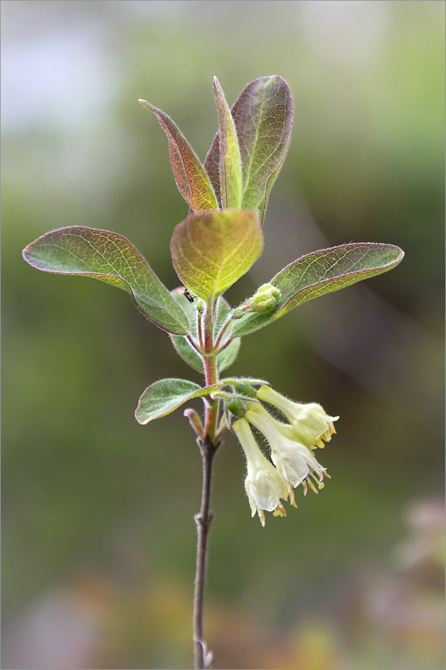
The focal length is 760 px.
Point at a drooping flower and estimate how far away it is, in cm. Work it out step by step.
Pixel: (260, 476)
Endpoints: (239, 419), (275, 515)
Span in pixels = √((275 − 239)² + (515 − 419)²) = 103 px
Actual span ≈ 1.7 cm
Depth = focal length × actual span ÷ span in pixels = 760 × 1.7 ÷ 103 = 12.5 cm
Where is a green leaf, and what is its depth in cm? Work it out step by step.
Pixel: (323, 277)
Endpoints: (234, 321), (398, 246)
Span in pixels = √((398 − 234)² + (321 − 246)²) = 180 px
Actual span ≈ 2.9 cm
Depth = focal length × actual span ÷ span in pixels = 760 × 2.9 ÷ 180 = 12.2 cm
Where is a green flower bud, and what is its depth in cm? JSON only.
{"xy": [259, 301], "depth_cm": 12.2}
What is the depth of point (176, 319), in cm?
12.7
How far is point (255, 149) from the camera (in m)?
0.133
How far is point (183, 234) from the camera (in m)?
0.111
